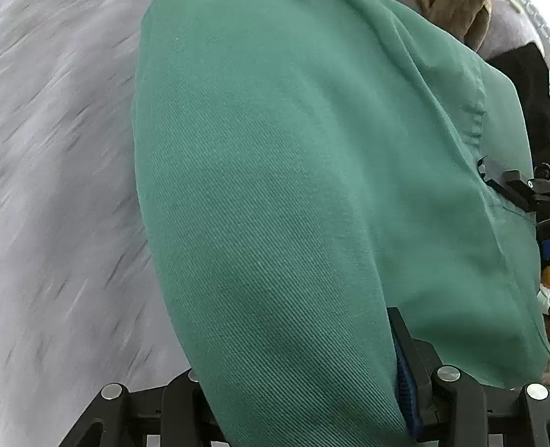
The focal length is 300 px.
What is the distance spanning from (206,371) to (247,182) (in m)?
0.046

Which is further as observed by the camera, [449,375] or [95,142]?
[95,142]

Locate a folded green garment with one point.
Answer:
[312,175]

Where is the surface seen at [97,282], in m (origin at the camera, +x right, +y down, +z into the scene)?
(-0.124, 0.038, 0.183)

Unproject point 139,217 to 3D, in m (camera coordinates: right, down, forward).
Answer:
(-0.100, -0.005, 0.209)

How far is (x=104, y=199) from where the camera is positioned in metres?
0.196

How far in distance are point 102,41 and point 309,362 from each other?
279mm

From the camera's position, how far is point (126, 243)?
20.1 centimetres

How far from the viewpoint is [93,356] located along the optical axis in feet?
0.550

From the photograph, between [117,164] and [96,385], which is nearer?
[96,385]

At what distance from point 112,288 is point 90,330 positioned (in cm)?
3.4

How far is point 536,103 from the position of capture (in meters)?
0.417

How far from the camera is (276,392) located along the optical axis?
0.201 ft

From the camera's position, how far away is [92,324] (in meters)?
0.174

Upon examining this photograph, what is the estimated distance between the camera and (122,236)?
0.200m

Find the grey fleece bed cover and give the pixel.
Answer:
(25,175)

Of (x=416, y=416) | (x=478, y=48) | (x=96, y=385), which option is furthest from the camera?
(x=478, y=48)

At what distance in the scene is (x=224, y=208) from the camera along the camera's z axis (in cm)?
7.0
